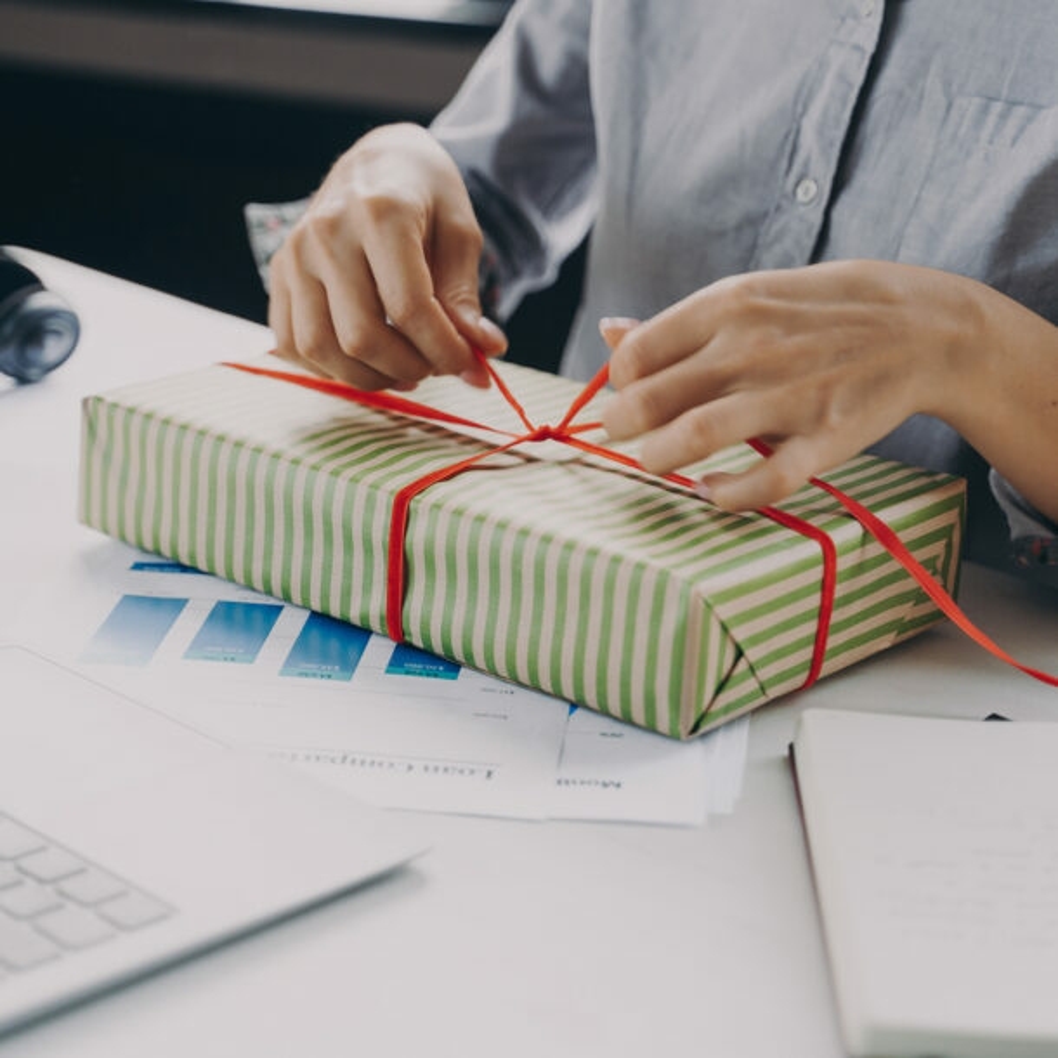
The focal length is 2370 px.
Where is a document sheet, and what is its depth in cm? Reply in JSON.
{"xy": [363, 703], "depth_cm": 78.7}
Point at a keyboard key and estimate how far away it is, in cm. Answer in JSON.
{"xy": [73, 927], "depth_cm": 64.4}
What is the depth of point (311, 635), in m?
0.834
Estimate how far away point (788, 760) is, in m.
0.764
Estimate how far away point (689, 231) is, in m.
1.094
